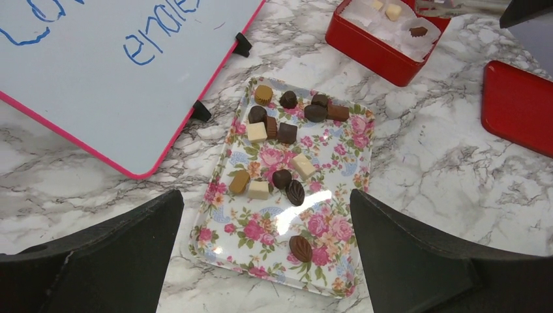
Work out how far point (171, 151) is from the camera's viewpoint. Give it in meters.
0.398 m

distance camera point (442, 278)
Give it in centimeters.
6.7 cm

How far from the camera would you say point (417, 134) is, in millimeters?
479 mm

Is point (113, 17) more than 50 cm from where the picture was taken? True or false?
False

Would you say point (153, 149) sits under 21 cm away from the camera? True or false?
False

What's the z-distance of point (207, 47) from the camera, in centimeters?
41.8 cm

